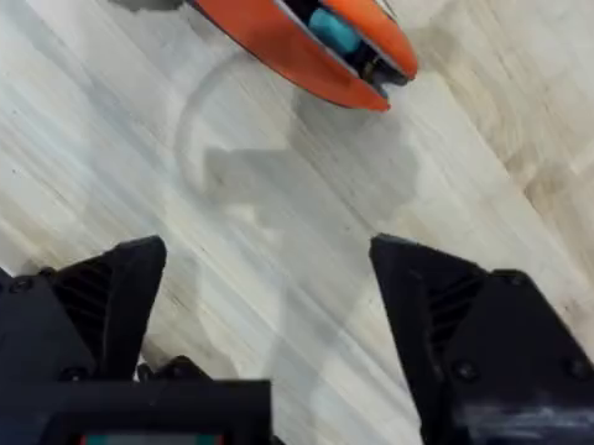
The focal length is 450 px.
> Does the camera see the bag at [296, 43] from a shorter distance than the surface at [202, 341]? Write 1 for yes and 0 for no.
1
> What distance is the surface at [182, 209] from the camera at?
Approximately 43.7 cm.
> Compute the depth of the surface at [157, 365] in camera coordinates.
Approximately 50.4 cm.
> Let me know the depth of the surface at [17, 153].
Approximately 40.8 cm.
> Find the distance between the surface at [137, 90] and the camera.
Approximately 39.4 cm.
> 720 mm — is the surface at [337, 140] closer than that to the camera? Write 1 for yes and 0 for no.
1
